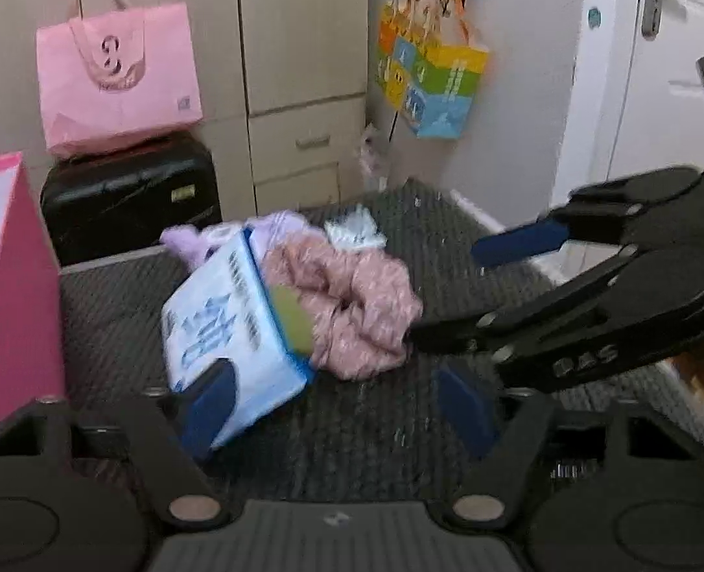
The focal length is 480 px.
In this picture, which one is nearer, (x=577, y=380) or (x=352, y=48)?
(x=577, y=380)

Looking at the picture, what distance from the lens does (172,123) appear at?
84.4 cm

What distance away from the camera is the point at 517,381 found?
0.153 m

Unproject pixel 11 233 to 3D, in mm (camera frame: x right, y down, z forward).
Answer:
(-179, -25, 209)

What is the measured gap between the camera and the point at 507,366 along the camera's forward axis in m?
0.154

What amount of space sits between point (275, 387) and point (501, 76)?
796 mm

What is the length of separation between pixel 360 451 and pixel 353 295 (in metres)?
0.091

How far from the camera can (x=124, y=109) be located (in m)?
0.796

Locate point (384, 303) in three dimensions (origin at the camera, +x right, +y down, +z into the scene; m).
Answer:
(0.018, 0.010, 0.274)

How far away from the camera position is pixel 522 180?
84.6 centimetres

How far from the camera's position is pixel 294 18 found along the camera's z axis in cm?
101.4

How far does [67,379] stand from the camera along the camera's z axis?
0.864 ft

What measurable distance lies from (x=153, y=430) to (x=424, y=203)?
1.237 feet

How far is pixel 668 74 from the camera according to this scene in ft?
2.398

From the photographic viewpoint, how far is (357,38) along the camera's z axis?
113.3 centimetres

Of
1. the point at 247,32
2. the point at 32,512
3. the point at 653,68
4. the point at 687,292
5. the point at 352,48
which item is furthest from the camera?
the point at 352,48

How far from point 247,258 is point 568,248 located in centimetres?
79.4

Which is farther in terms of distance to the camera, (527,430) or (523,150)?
(523,150)

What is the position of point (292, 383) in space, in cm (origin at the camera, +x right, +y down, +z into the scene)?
(-2.6, 4.3, 21.2)

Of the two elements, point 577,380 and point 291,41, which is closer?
point 577,380

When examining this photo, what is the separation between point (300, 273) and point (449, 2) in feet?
2.521

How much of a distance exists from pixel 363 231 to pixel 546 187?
0.546 metres

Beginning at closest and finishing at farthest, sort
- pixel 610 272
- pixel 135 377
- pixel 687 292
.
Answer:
pixel 687 292 → pixel 610 272 → pixel 135 377
